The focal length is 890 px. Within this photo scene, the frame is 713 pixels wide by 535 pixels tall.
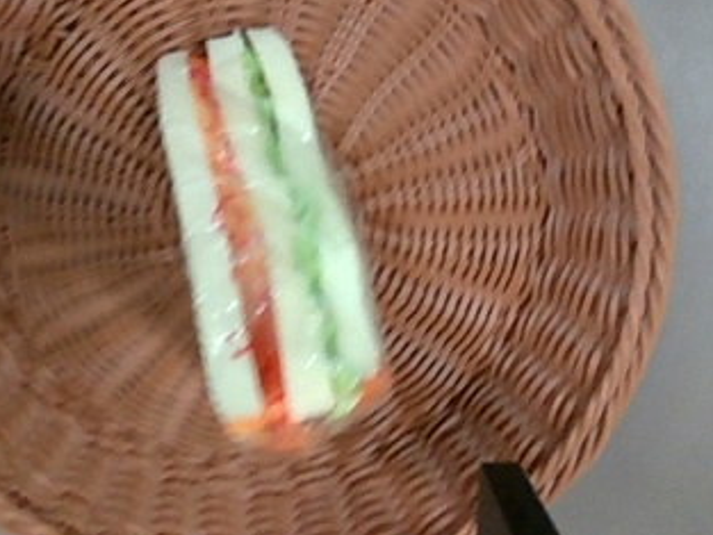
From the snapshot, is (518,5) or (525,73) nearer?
(518,5)

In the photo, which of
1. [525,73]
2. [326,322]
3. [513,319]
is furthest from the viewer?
[513,319]

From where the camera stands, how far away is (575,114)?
1.030 ft

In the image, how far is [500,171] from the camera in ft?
1.106

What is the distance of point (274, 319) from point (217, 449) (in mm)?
138

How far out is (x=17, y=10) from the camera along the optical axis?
0.310 metres

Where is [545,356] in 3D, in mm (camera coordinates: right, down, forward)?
(72, 33, 341)

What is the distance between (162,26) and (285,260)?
125mm

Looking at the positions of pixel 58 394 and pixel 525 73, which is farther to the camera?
pixel 58 394

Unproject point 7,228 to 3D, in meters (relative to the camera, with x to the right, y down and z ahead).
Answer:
(-0.136, -0.015, 0.342)

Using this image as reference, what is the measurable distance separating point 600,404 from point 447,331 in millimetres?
65

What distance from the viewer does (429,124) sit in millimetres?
331

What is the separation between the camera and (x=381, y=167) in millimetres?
333

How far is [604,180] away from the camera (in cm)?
31.3

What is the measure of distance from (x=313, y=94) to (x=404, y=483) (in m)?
0.155

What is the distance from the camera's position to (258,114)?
0.286 m

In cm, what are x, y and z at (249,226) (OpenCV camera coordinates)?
(-3.2, -1.2, 26.1)

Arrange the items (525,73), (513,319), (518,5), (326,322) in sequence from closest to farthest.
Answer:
(326,322) < (518,5) < (525,73) < (513,319)

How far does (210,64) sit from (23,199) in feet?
0.317

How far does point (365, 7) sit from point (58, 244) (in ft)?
0.490

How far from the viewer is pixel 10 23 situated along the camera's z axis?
0.313m

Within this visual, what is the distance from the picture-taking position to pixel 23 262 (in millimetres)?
345

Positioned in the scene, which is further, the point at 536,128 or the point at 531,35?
the point at 536,128
